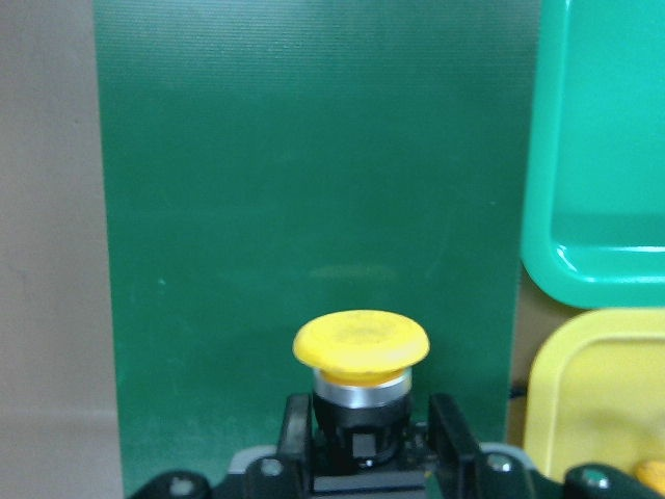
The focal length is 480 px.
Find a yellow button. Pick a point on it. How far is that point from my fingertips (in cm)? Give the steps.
Where the fingertips would meet: pixel (371, 427), depth ≈ 16.0 cm
Yellow button: pixel (358, 347), depth ≈ 14.2 cm
Forward = object depth - fingertip depth = 14.2 - 16.0 = -1.8 cm
Right of the fingertips ≈ -0.5 cm
Down from the fingertips ≈ -3.0 cm
Straight-line distance = √(forward² + right² + down²) = √((-1.8)² + (-0.5)² + (-3.0)²) = 3.5 cm
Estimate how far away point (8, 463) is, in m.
0.263
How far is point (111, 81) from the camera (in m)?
0.159
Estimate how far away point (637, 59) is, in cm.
23.0
